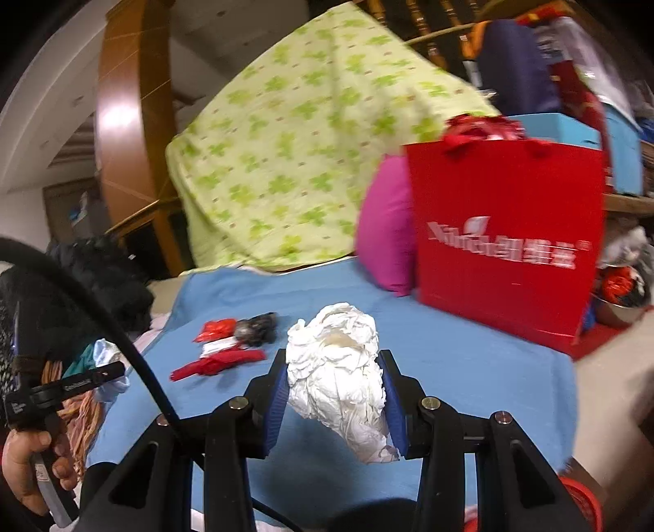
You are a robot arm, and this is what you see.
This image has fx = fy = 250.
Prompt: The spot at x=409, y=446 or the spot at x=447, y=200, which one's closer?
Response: The spot at x=409, y=446

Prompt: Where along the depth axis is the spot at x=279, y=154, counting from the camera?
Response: 1041 mm

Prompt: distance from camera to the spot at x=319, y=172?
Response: 1062 mm

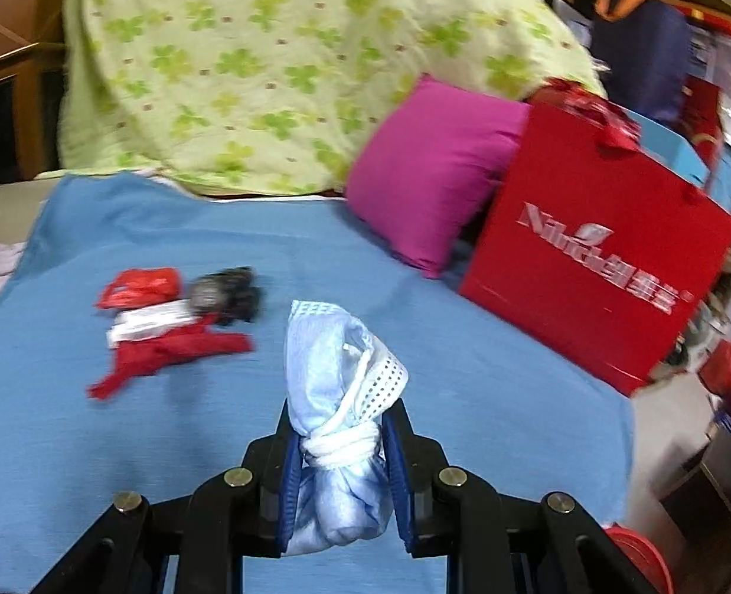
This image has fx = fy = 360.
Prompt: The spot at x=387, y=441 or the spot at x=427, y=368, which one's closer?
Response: The spot at x=387, y=441

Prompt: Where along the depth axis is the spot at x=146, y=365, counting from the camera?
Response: 326 mm

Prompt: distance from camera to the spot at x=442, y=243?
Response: 600 mm

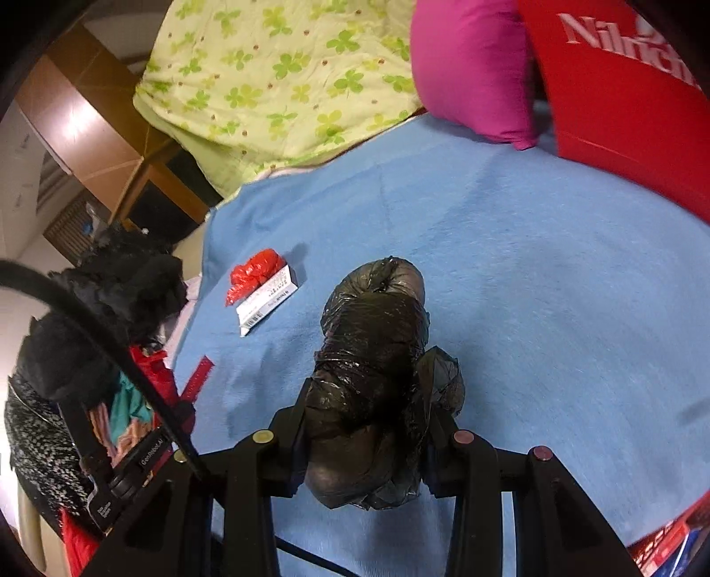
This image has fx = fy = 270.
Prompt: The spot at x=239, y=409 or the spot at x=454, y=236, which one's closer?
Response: The spot at x=454, y=236

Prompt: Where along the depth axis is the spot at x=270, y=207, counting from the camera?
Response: 590 mm

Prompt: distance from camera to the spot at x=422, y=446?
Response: 91 mm

